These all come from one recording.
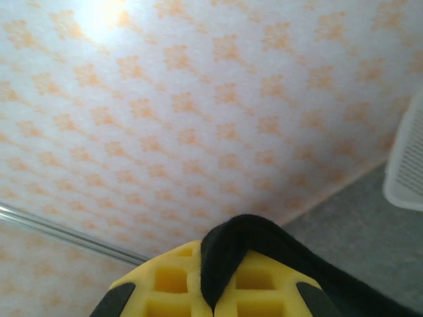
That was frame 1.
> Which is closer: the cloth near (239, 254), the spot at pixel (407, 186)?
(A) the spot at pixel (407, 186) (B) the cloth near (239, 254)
(B)
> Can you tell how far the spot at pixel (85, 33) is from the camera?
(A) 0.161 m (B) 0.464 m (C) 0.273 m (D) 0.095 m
(B)
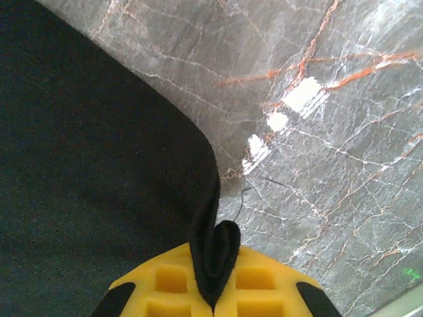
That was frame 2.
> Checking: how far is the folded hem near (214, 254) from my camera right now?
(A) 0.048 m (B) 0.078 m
(B)
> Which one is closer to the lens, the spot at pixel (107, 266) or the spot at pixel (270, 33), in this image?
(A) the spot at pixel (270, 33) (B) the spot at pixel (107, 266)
(A)
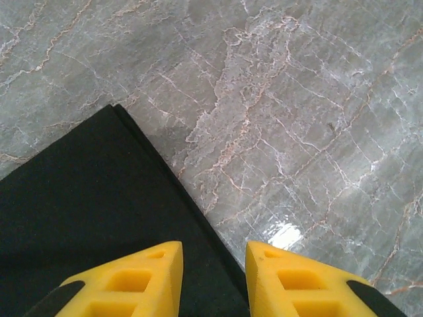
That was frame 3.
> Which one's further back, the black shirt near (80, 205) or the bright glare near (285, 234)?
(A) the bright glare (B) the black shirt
(A)
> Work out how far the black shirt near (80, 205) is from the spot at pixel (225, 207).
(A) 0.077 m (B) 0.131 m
(A)
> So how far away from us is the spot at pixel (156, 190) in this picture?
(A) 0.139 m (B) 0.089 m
(A)
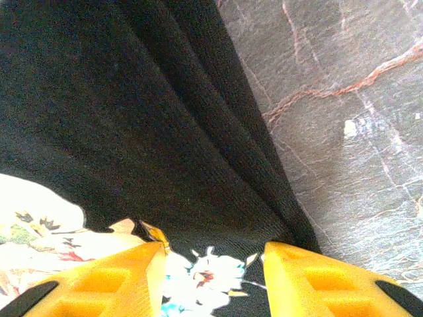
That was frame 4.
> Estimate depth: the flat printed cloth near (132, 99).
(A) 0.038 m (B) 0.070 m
(B)
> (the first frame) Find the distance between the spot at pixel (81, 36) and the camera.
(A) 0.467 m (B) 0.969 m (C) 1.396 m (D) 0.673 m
(A)
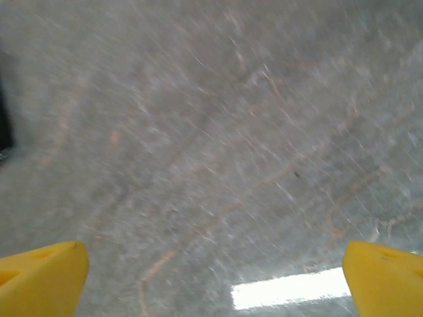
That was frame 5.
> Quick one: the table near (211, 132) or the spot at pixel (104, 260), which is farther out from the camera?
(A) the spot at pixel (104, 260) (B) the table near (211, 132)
(A)
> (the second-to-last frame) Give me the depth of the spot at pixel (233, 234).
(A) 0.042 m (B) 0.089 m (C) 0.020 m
(B)
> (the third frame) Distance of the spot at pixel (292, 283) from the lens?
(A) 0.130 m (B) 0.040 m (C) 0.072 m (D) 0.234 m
(C)
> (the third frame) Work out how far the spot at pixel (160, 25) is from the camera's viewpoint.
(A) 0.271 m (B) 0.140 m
(B)
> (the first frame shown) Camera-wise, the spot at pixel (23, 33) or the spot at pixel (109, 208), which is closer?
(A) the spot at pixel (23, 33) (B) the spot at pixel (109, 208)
(A)
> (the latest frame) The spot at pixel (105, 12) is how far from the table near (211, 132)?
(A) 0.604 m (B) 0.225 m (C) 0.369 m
(B)
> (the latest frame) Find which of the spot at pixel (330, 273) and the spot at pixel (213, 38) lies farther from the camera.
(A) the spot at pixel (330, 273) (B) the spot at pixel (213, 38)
(B)
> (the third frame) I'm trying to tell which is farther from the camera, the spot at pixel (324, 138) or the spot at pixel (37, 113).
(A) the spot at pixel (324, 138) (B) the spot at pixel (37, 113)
(A)
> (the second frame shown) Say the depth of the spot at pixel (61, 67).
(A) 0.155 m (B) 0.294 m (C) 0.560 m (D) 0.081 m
(D)
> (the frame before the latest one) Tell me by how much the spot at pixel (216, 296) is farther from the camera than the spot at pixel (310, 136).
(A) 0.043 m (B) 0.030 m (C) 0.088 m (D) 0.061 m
(B)
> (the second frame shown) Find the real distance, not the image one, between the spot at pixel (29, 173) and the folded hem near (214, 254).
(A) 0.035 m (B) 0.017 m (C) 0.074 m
(C)
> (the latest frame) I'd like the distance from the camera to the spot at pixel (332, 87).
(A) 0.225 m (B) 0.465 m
(A)
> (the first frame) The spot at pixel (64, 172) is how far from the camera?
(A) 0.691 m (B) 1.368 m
(A)
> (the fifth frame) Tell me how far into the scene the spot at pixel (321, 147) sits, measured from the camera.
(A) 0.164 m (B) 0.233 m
(B)
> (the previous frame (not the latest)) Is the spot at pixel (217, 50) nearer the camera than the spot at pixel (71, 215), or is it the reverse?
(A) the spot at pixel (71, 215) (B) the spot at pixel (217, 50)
(B)
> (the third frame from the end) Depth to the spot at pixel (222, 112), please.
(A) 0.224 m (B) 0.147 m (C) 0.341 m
(B)
